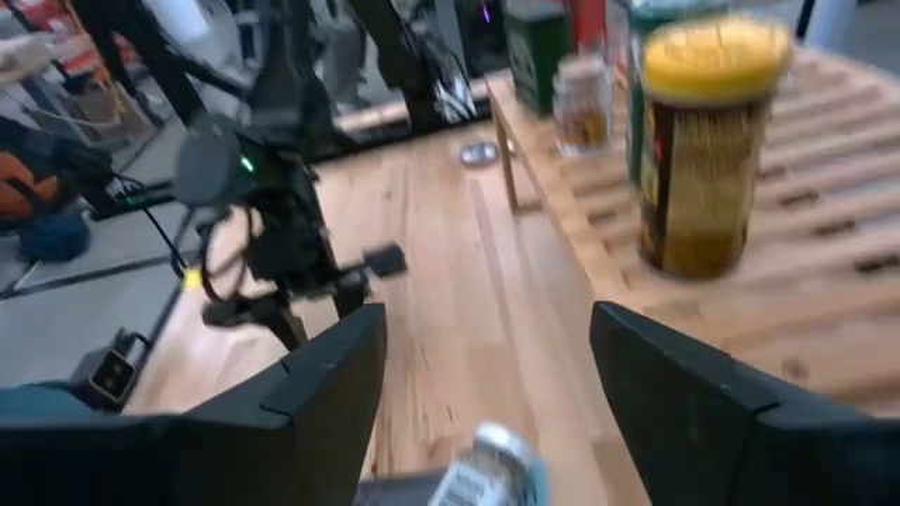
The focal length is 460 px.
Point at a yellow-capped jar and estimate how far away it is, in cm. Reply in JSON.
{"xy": [717, 61], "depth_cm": 15.7}
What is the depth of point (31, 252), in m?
2.638
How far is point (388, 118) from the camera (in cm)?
85.5
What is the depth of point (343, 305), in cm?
40.3
